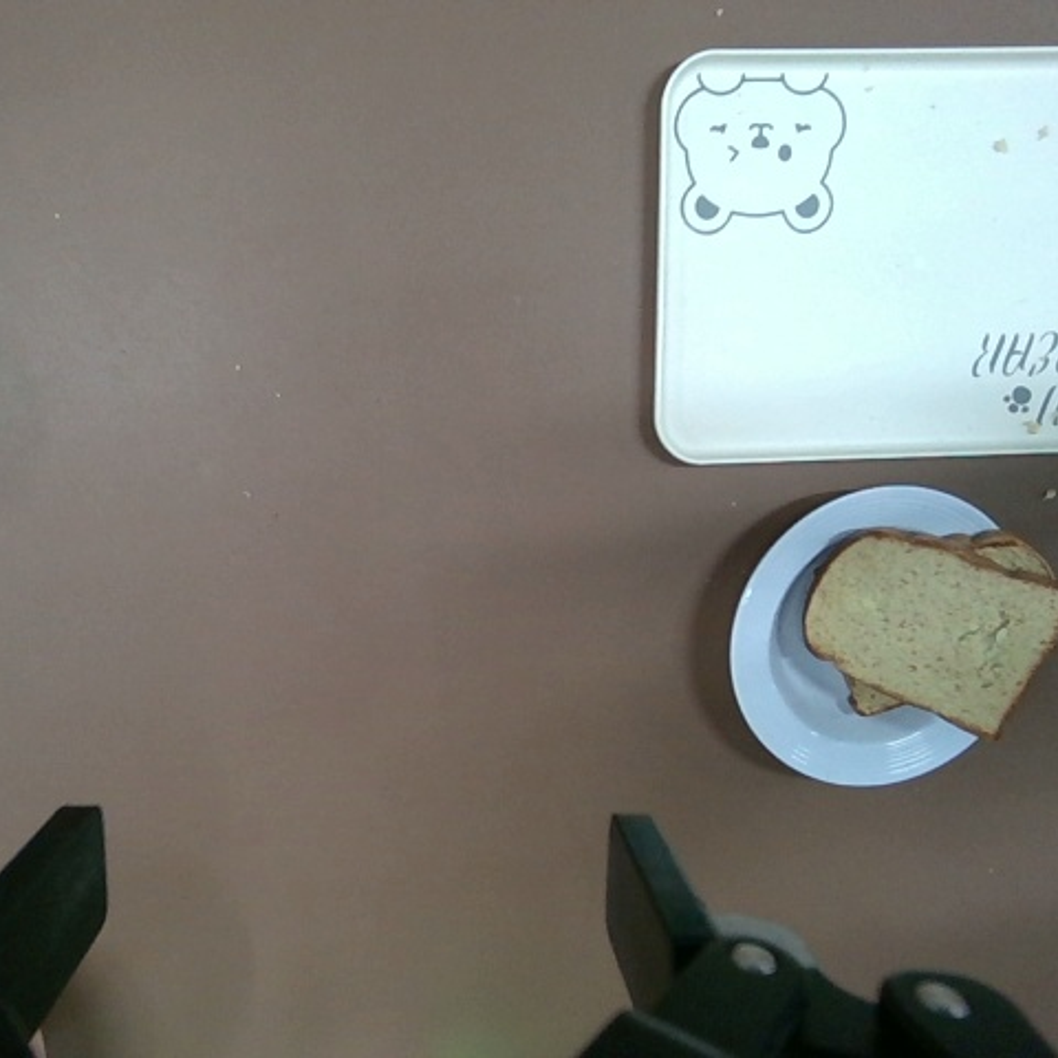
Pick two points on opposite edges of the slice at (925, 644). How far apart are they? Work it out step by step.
Actual size ~ 10.7 cm
Edge pixels: (901, 700), (964, 555)
Apparent size = sqrt((964 - 901)**2 + (700 - 555)**2) = 158 px
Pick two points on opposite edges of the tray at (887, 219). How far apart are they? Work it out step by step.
Actual size ~ 26.8 cm
Edge pixels: (882, 51), (882, 457)
Apparent size = 457 - 51 = 406 px
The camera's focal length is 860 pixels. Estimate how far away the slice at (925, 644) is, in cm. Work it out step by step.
Distance = focal length * actual size / apparent size = 860 * 10.7 / 158 = 58.2 cm
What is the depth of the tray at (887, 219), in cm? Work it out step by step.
Distance = focal length * actual size / apparent size = 860 * 26.8 / 406 = 56.8 cm
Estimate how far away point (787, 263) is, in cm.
57.9
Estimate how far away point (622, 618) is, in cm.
61.9
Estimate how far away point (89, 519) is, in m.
0.58
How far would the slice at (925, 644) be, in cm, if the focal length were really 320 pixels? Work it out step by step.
Distance = focal length * actual size / apparent size = 320 * 10.7 / 158 = 21.7 cm
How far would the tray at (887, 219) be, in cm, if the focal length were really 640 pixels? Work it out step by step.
Distance = focal length * actual size / apparent size = 640 * 26.8 / 406 = 42.2 cm
